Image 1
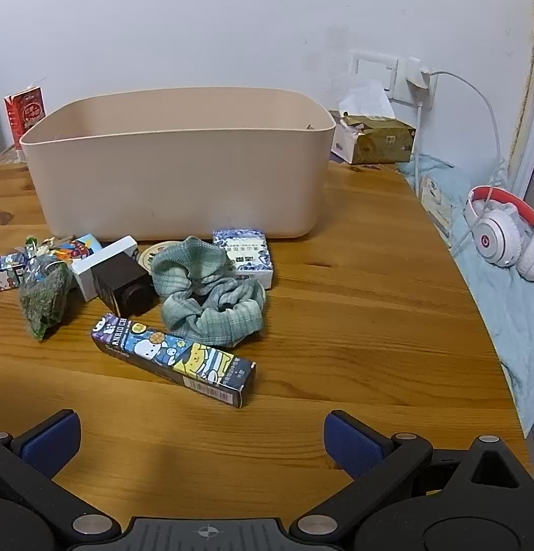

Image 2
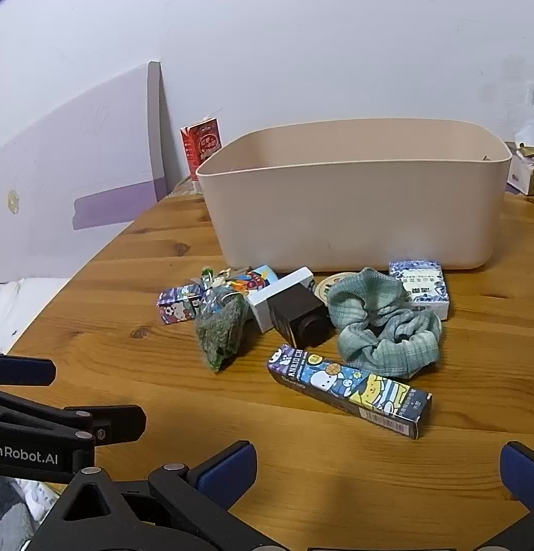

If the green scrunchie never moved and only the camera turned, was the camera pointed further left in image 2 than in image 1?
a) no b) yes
b
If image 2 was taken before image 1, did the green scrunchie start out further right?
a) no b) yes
b
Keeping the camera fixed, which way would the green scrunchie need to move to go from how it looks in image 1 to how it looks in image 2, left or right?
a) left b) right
b
